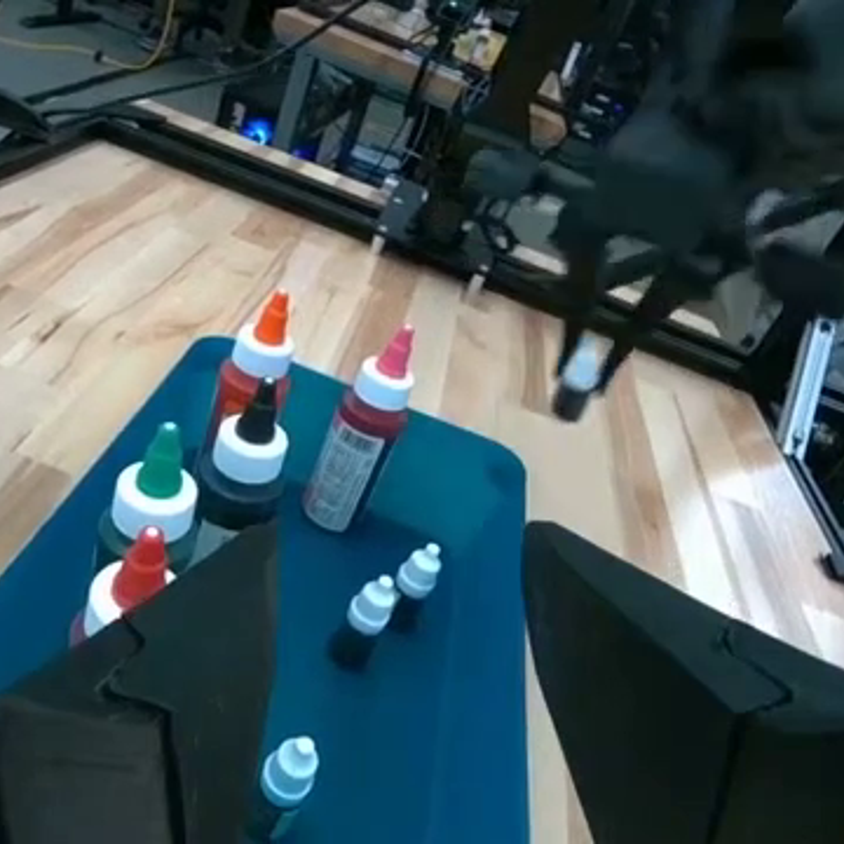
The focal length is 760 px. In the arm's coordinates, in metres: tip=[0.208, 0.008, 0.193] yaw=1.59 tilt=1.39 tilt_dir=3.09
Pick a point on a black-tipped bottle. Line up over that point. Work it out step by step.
Black-tipped bottle: pixel (242, 484)
Where the gripper would land: below the picture
Offset right in the picture ≈ -0.012 m
Offset up in the picture ≈ 0.158 m
Picture right, in the arm's axes = (cos(yaw), sin(yaw)) = (cos(1.59), sin(1.59)) = (-0.019, 1.000)
Picture up, in the arm's axes = (-sin(yaw), cos(yaw)) = (-1.000, -0.019)
Move = offset right × picture right + offset up × picture up = -0.012 × (-0.019, 1.000) + 0.158 × (-1.000, -0.019) = (-0.158, -0.015) m
New position = tip + move = (0.208, 0.008) + (-0.158, -0.015) = (0.050, -0.007) m
Length of the move = √((-0.158)² + (-0.015)²) = 0.159 m
Lined up to begin with (within 0.02 m)? 0.159 ≥ 0.02, so no
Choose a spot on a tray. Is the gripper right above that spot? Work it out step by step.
Tray: pixel (413, 723)
Where the gripper would land: below the picture
Offset right in the picture ≈ 0.091 m
Offset up in the picture ≈ 0.133 m
Picture right, in the arm's axes = (cos(yaw), sin(yaw)) = (cos(1.59), sin(1.59)) = (-0.019, 1.000)
Picture up, in the arm's axes = (-sin(yaw), cos(yaw)) = (-1.000, -0.019)
Move = offset right × picture right + offset up × picture up = 0.091 × (-0.019, 1.000) + 0.133 × (-1.000, -0.019) = (-0.135, 0.088) m
New position = tip + move = (0.208, 0.008) + (-0.135, 0.088) = (0.073, 0.096) m
Length of the move = √((-0.135)² + 0.088²) = 0.161 m
Lined up (within 0.02 m)? 0.161 ≥ 0.02, so no
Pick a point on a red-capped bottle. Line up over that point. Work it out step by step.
Red-capped bottle: pixel (366, 425)
Where the gripper would land: below the picture
Offset right in the picture ≈ 0.043 m
Offset up in the picture ≈ 0.234 m
Picture right, in the arm's axes = (cos(yaw), sin(yaw)) = (cos(1.59), sin(1.59)) = (-0.019, 1.000)
Picture up, in the arm's axes = (-sin(yaw), cos(yaw)) = (-1.000, -0.019)
Move = offset right × picture right + offset up × picture up = 0.043 × (-0.019, 1.000) + 0.234 × (-1.000, -0.019) = (-0.235, 0.039) m
New position = tip + move = (0.208, 0.008) + (-0.235, 0.039) = (-0.027, 0.047) m
Length of the move = √((-0.235)² + 0.039²) = 0.238 m
Lined up to begin with (within 0.02 m)? 0.238 ≥ 0.02, so no
